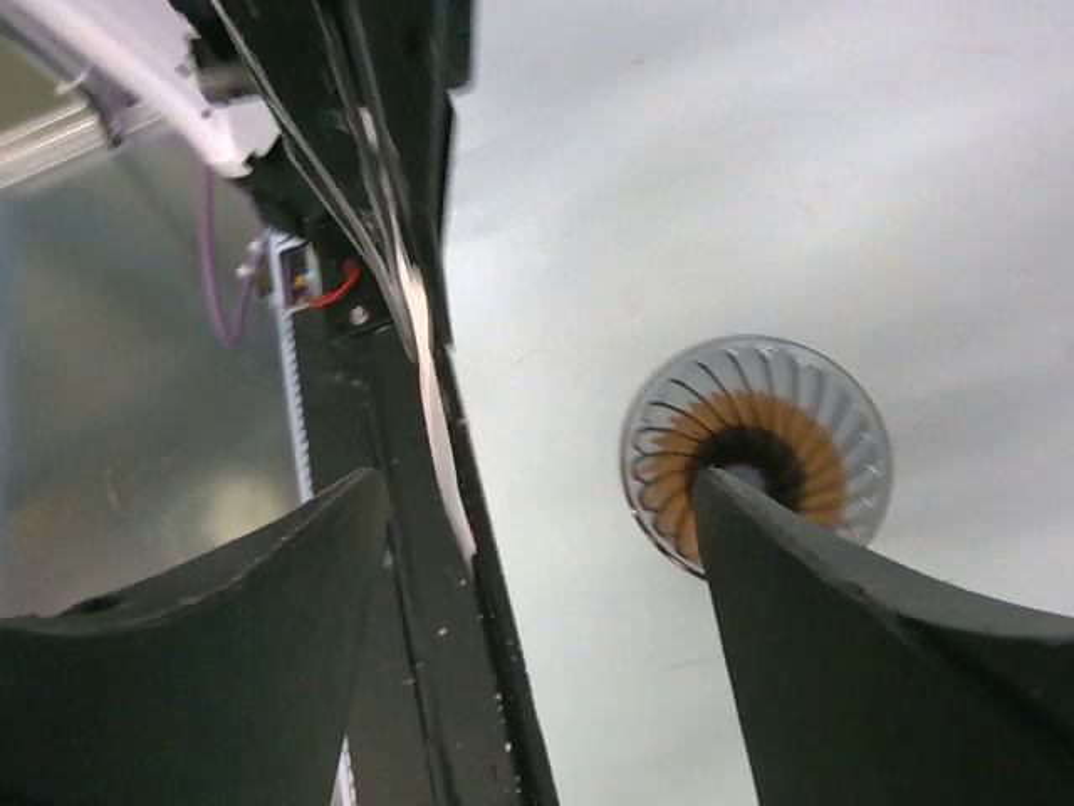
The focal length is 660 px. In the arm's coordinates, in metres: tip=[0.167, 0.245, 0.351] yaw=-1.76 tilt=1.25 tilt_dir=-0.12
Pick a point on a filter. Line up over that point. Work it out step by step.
Filter: pixel (762, 410)
Where the gripper would land: (643, 593)
Error right in the image ≈ 0.073 m
Error up in the image ≈ 0.072 m
Image right, in the arm's axes = (cos(yaw), sin(yaw)) = (cos(-1.76), sin(-1.76)) = (-0.188, -0.982)
Image up, in the arm's axes = (-sin(yaw), cos(yaw)) = (0.982, -0.188)
Move = error right * image right + error up * image up = 0.073 * (-0.188, -0.982) + 0.072 * (0.982, -0.188) = (0.057, -0.085) m
Goal = tip + move = (0.167, 0.245) + (0.057, -0.085) = (0.224, 0.160) m
Distance to move = sqrt(0.057^2 + (-0.085)^2) = 0.102 m
Lined up before moving (within 0.02 m)? 0.102 >= 0.02, so no
